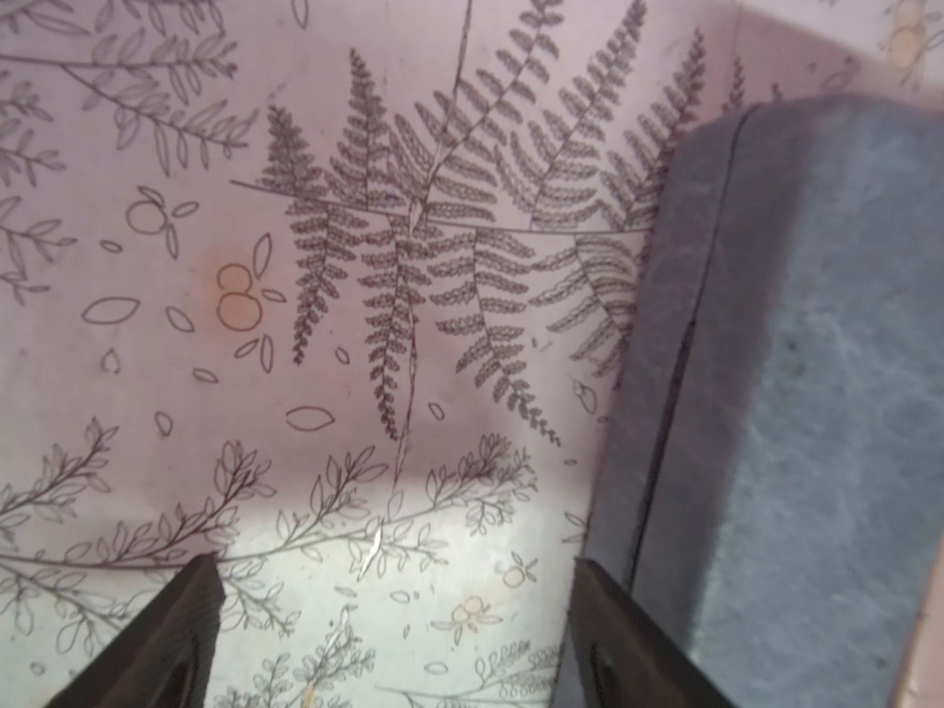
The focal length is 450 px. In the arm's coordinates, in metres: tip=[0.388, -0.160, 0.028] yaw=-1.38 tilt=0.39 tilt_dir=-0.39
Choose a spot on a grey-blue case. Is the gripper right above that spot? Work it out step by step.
Grey-blue case: pixel (825, 389)
Where the gripper would land: (394, 525)
Offset right in the image: about 0.076 m
Offset up in the image: about 0.037 m
Image right, in the arm's axes = (cos(yaw), sin(yaw)) = (cos(-1.38), sin(-1.38)) = (0.190, -0.982)
Image up, in the arm's axes = (-sin(yaw), cos(yaw)) = (0.982, 0.190)
Move = offset right * image right + offset up * image up = 0.076 * (0.190, -0.982) + 0.037 * (0.982, 0.190) = (0.051, -0.068) m
Target = tip + move = (0.388, -0.160) + (0.051, -0.068) = (0.439, -0.228) m
Length of the move = sqrt(0.051^2 + (-0.068)^2) = 0.085 m
Lined up (within 0.02 m)? 0.085 >= 0.02, so no
